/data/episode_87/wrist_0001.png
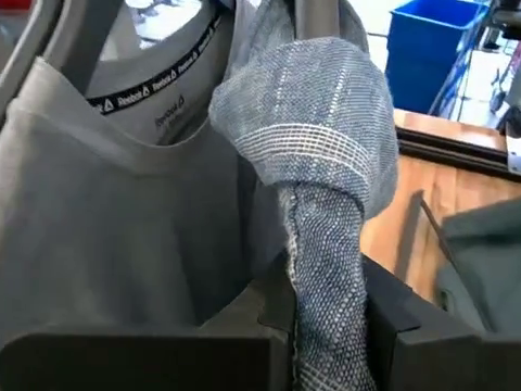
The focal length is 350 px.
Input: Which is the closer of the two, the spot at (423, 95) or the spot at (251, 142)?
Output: the spot at (251, 142)
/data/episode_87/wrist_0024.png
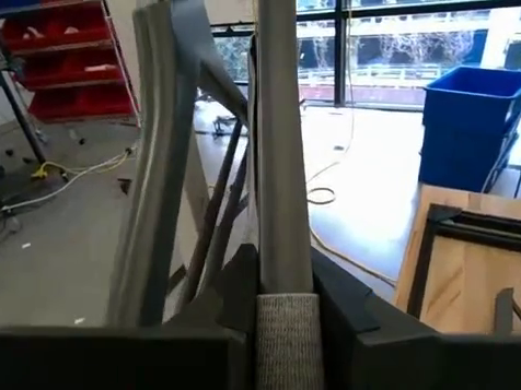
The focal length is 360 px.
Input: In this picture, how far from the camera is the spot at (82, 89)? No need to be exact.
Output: roughly 320 centimetres
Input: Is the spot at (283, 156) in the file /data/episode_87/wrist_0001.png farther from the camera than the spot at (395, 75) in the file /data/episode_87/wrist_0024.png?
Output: no
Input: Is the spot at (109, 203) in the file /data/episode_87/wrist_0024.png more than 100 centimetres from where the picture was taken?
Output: yes
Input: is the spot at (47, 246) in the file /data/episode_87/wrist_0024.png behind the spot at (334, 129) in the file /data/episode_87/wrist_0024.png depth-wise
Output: no
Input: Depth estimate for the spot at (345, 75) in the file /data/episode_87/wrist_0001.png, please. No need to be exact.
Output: roughly 9 centimetres
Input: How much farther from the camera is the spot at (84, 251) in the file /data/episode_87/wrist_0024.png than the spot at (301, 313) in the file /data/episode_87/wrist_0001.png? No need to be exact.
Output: 201 centimetres
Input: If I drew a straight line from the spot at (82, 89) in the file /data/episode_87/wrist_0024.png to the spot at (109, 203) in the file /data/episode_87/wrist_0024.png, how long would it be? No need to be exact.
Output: roughly 137 centimetres
